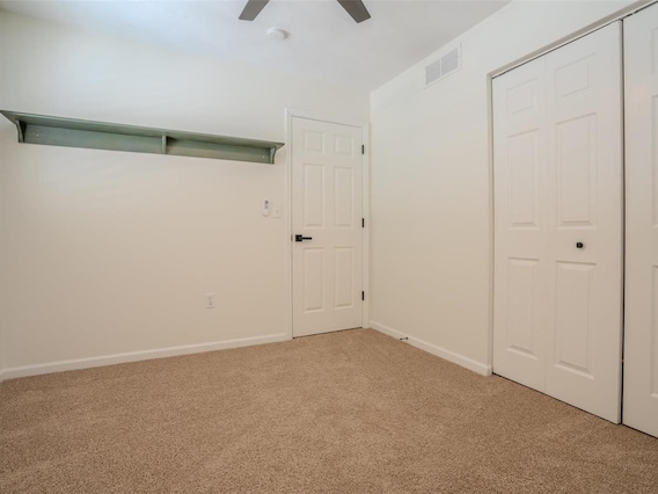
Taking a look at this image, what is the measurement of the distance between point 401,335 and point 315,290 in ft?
3.24

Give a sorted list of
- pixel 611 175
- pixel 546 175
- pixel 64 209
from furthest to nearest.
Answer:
pixel 64 209 → pixel 546 175 → pixel 611 175

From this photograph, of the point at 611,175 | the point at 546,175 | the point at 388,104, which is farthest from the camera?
the point at 388,104

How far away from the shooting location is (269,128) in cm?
321

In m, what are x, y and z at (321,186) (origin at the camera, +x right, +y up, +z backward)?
(-0.08, 0.64, -3.45)

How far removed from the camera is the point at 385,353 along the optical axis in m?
2.90

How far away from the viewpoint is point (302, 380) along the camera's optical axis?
2362mm

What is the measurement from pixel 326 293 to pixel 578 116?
2543 mm

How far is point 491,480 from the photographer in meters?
1.35

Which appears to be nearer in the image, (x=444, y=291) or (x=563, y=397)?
(x=563, y=397)

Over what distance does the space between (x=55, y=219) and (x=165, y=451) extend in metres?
1.99

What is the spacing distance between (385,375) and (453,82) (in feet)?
7.80

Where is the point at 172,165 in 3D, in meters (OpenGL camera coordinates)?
(-1.36, 0.71, -2.85)

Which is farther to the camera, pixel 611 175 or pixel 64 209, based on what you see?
pixel 64 209

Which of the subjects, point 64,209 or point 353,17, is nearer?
point 353,17

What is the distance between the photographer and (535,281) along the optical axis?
2.15m

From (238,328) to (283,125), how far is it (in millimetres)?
2034

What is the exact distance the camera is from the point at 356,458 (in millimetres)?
1512

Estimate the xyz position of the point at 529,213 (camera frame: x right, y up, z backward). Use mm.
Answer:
(1358, 222, -2165)

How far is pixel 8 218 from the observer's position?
241cm

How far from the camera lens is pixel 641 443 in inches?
61.5

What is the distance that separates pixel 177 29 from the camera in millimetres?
2560

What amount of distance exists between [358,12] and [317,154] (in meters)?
1.48
